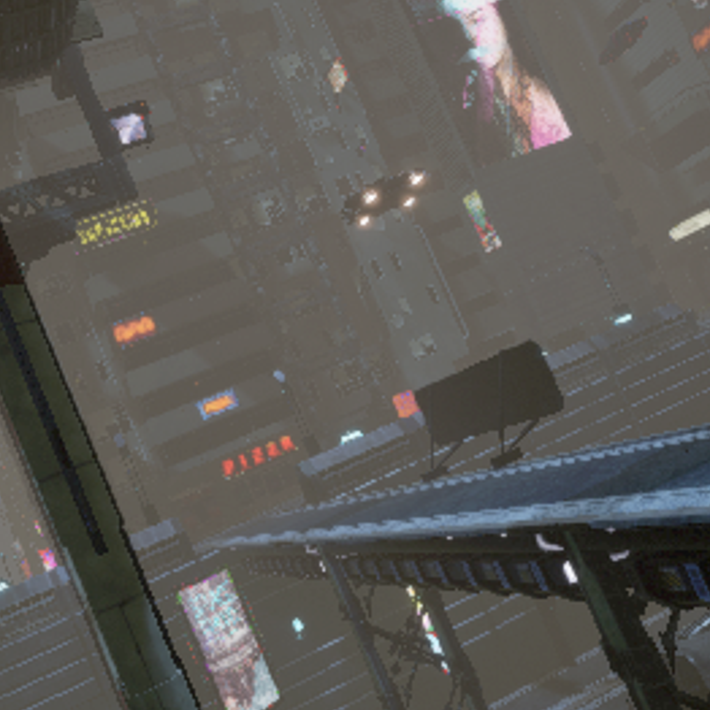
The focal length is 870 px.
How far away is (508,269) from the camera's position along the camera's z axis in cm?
6162

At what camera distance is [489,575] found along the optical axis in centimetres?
1789

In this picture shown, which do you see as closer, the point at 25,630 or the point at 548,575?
the point at 548,575

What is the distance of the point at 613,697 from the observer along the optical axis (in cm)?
3740

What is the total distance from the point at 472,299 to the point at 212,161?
2057 centimetres

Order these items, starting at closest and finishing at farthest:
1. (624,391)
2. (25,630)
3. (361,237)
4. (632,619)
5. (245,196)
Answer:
(632,619) → (25,630) → (624,391) → (245,196) → (361,237)

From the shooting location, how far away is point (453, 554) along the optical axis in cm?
1967

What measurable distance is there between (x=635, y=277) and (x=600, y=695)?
110ft

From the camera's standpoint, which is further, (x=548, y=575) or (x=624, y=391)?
(x=624, y=391)

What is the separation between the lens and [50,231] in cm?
2773

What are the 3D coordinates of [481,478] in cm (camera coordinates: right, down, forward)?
(317, 338, 2360)

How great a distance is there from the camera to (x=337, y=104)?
199ft

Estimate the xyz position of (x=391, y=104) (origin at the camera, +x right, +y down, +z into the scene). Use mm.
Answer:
(2063, -17688, 64614)

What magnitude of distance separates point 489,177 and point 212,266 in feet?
68.7

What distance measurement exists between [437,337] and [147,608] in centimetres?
4949

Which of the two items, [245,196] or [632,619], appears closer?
[632,619]

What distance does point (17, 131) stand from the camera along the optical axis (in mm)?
48097

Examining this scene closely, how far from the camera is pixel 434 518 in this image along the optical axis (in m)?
19.5

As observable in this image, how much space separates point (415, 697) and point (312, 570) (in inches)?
615

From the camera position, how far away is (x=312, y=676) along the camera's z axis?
38.9 metres

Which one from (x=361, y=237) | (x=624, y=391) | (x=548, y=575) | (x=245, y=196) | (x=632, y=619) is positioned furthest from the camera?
(x=361, y=237)

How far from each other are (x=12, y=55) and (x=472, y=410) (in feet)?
55.9

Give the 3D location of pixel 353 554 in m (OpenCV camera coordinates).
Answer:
(-0.19, 5.79, 24.71)
